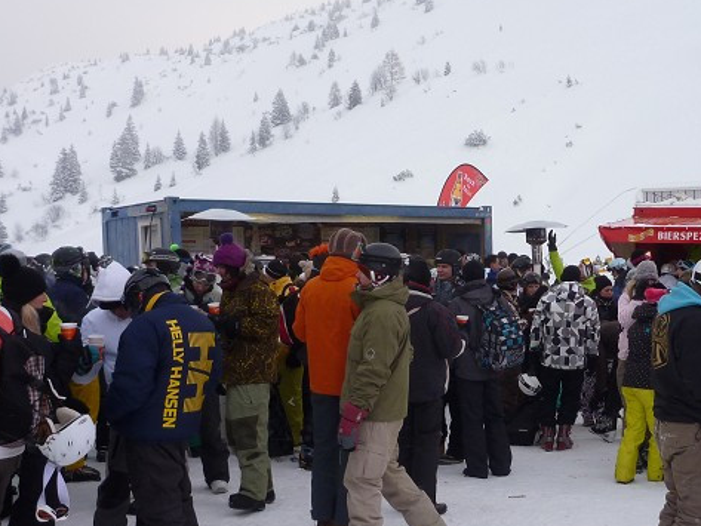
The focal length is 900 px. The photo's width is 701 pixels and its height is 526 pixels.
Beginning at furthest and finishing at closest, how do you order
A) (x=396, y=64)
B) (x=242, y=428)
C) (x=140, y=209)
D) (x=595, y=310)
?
(x=396, y=64), (x=140, y=209), (x=595, y=310), (x=242, y=428)

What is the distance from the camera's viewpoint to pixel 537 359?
338 inches

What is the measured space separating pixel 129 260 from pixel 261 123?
58928 mm

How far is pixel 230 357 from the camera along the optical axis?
21.9 feet

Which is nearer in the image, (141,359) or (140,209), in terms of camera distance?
(141,359)

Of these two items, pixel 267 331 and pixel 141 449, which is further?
pixel 267 331

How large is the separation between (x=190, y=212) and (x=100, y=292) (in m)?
8.38

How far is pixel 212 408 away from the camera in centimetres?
638

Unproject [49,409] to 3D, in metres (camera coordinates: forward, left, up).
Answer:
(4.52, 1.43, -0.71)

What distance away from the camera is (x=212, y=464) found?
7.03 meters

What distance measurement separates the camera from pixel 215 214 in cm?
1426

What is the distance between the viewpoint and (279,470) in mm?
7850

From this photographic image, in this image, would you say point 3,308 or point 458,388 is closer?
point 3,308

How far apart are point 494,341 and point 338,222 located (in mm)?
9308

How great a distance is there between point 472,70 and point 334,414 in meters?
68.2

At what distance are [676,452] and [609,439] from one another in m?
4.61

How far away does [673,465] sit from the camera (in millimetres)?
4319

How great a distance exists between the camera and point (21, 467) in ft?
15.9

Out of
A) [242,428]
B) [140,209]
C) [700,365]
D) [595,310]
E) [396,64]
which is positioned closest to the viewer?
[700,365]

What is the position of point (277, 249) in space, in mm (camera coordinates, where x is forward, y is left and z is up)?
(14999, 1146, 201)

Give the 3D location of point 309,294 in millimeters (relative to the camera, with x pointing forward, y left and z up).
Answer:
(5678, 248, -196)

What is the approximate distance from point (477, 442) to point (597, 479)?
102cm

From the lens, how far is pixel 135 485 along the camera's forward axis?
486cm
